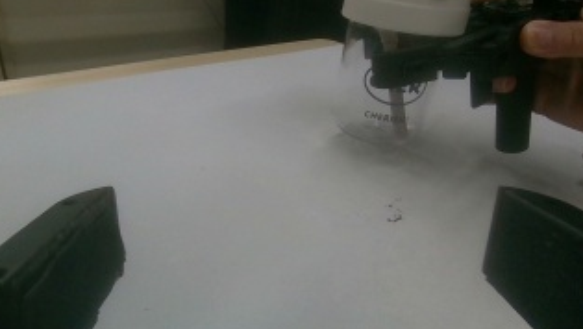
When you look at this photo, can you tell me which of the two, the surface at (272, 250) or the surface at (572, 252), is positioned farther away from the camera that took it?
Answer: the surface at (272, 250)
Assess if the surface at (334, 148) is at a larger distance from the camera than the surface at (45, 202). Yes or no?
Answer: yes
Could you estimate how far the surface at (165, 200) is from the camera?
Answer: around 23.8 centimeters
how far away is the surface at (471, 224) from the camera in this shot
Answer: around 26.5 centimeters
